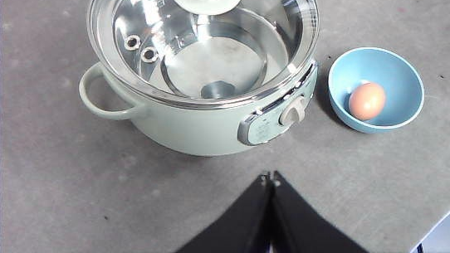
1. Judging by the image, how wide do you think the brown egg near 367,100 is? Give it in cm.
4.4 centimeters
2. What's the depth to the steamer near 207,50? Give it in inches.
20.1 inches
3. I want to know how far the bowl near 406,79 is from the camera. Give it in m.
0.486 meters
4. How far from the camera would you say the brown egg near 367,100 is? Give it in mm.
473 millimeters
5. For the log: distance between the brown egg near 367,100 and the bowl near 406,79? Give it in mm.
62 millimeters
